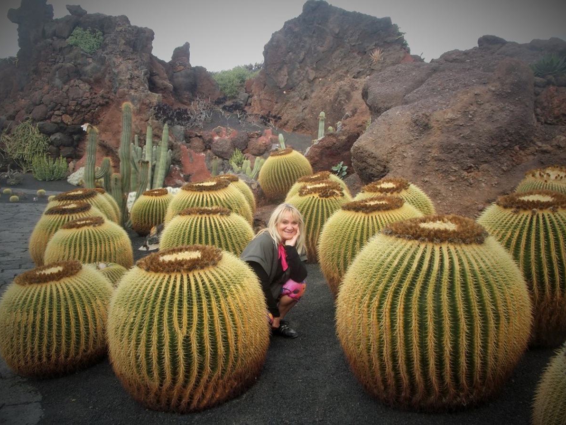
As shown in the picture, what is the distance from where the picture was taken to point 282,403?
8.86 ft

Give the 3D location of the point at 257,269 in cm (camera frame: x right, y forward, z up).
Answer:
(-20, 336, -46)

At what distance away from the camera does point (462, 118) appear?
697cm

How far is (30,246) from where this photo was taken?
18.2ft

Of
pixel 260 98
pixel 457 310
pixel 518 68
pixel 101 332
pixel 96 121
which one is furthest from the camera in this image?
pixel 260 98

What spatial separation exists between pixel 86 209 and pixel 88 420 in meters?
3.59

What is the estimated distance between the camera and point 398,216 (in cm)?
385

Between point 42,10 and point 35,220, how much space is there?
14.2 meters

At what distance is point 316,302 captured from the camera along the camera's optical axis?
4.34 meters

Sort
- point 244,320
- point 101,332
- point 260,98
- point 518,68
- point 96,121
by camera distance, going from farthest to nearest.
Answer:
point 260,98
point 96,121
point 518,68
point 101,332
point 244,320

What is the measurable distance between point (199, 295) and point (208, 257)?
0.31 meters

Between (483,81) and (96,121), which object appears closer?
(483,81)

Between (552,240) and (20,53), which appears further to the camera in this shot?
(20,53)

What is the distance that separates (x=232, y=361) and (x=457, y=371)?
1313 millimetres

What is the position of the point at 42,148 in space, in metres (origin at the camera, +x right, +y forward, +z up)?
(-9.05, 15.92, 2.42)

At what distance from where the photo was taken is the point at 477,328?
2244mm

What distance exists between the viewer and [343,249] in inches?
154

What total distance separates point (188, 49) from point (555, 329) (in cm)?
2294

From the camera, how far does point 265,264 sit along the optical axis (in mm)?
3363

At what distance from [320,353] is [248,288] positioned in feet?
3.06

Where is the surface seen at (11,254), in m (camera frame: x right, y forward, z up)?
(-4.22, 6.57, -0.65)

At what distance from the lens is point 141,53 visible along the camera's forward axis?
17.9 metres

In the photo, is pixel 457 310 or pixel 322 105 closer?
pixel 457 310
